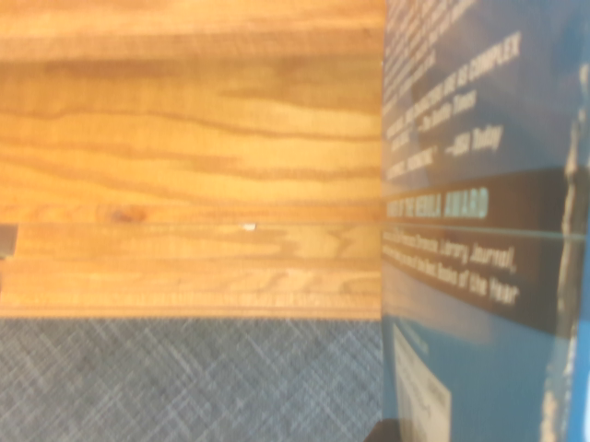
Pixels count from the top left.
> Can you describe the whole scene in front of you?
A mostly blue book with white printed text and a dark band fills the right side of the view, and it looks blurry. Behind it is light brown wood with visible grain, above a grey surface with a criss-cross pattern.
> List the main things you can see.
A book, wood panelling, patterned fabric or carpet
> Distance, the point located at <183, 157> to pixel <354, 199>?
About 0.166 m, straight-line.
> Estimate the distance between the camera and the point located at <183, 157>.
Approximately 0.531 m.
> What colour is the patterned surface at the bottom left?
Grey
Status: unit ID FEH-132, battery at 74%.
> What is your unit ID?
My unit ID is FEH-132.
